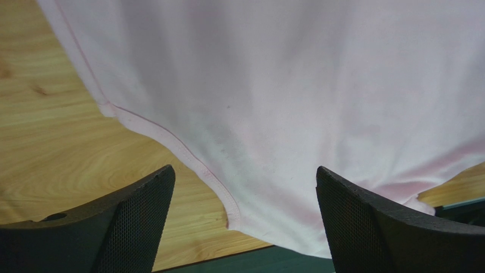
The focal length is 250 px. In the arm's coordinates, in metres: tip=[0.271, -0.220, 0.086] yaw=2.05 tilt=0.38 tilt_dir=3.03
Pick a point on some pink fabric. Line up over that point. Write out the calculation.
Pink fabric: at (278, 87)
Spot straight below the gripper: (226, 116)
Gap right in the picture: about 0.045 m
Gap up in the picture: about 0.023 m
Picture right, in the arm's axes = (cos(yaw), sin(yaw)) = (cos(2.05), sin(2.05)) = (-0.461, 0.887)
Picture up, in the arm's axes = (-sin(yaw), cos(yaw)) = (-0.887, -0.461)
Move = gap right * picture right + gap up * picture up = 0.045 * (-0.461, 0.887) + 0.023 * (-0.887, -0.461) = (-0.041, 0.029) m
New position = tip + move = (0.271, -0.220) + (-0.041, 0.029) = (0.230, -0.191) m
Length of the move = sqrt((-0.041)^2 + 0.029^2) = 0.050 m
Lined up before the move (within 0.02 m)? 0.050 >= 0.02, so no
